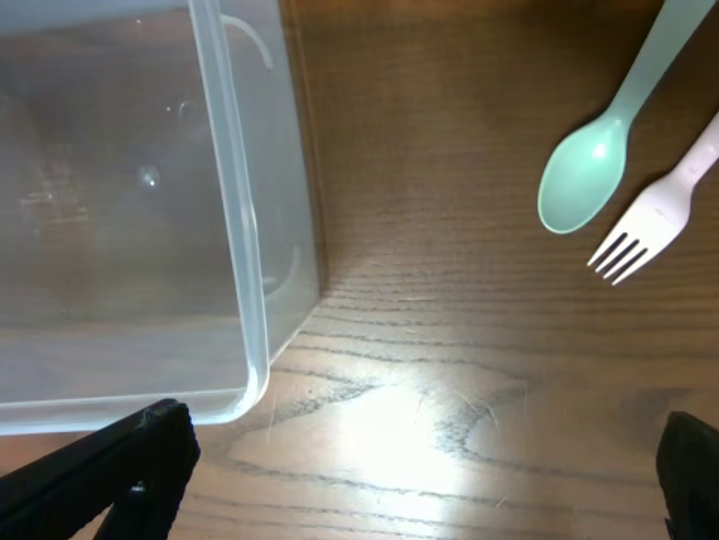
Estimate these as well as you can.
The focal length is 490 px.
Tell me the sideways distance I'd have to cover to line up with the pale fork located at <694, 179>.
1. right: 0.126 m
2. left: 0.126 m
1. right: 0.126 m
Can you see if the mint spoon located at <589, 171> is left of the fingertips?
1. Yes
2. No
2. No
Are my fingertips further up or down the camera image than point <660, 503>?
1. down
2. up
2. up
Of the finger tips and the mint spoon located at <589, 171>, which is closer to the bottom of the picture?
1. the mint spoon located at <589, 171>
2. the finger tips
2. the finger tips
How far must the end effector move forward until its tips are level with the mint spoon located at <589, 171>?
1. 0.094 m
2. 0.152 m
2. 0.152 m
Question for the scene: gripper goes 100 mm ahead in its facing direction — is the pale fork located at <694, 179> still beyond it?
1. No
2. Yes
2. Yes
